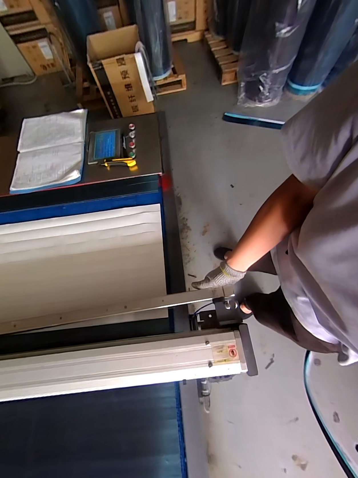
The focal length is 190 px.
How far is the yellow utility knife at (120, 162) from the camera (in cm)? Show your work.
Edge pixels: (101, 163), (136, 163)
True span across the line of sight ≈ 14.9 cm
Apparent span = 136 - 101 = 35 px
Depth = focal length * true span / apparent span = 190 * 14.9 / 35 = 80.9 cm
